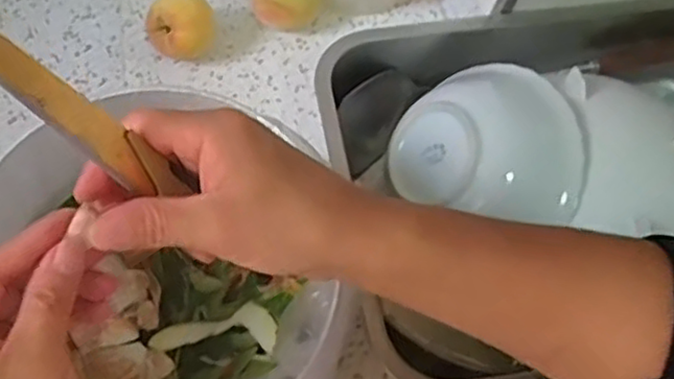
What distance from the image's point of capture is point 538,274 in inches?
12.07

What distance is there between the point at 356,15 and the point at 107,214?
48.2cm

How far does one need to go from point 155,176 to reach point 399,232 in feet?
0.351

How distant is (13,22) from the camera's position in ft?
2.151

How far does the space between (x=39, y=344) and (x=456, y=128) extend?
0.336 m

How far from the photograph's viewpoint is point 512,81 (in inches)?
21.27

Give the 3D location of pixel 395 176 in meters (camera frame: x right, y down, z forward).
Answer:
(0.044, -0.010, 0.546)

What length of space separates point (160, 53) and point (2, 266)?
0.415 m

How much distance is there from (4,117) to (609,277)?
528mm

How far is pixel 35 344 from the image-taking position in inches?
10.46

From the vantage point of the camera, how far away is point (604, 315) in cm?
30.7

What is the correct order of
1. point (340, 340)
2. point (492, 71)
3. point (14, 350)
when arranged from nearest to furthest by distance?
point (14, 350) < point (340, 340) < point (492, 71)

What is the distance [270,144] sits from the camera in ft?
0.952

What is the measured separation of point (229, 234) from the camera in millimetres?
285

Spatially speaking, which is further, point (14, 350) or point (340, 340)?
point (340, 340)

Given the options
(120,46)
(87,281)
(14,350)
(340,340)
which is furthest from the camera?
(120,46)

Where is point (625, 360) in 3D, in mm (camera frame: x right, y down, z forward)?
(119, 70, 315)

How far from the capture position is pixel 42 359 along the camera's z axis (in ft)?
0.869

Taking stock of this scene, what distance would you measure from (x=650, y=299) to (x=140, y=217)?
0.212 m

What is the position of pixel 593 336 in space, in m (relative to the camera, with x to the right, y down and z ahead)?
(0.105, 0.060, 0.311)

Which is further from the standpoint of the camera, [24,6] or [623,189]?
[24,6]

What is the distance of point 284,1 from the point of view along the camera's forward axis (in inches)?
25.18

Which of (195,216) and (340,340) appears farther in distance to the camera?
(340,340)
